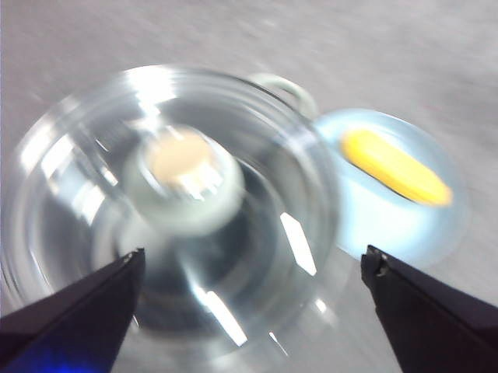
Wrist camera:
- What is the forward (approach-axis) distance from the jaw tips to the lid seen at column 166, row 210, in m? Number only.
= 0.09
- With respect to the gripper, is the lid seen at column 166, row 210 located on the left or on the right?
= left
